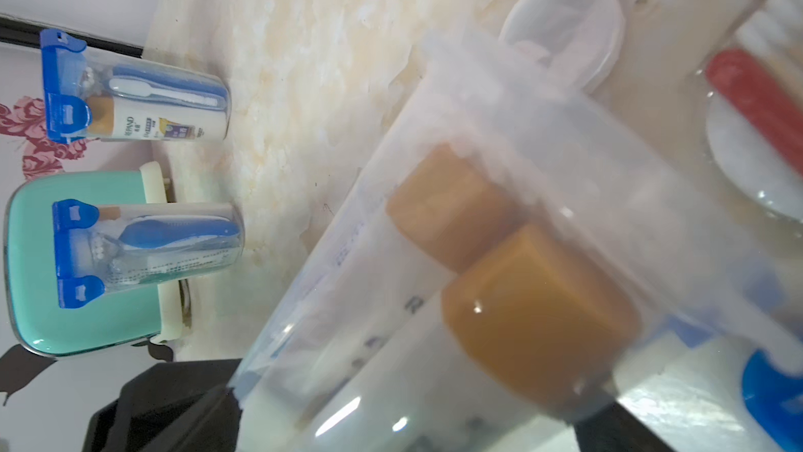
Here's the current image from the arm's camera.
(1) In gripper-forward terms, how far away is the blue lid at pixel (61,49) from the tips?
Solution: 25.0 cm
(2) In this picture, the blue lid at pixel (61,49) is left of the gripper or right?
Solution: left
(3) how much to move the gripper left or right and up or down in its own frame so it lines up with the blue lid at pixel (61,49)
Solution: left: 29.3 cm, up: 7.1 cm
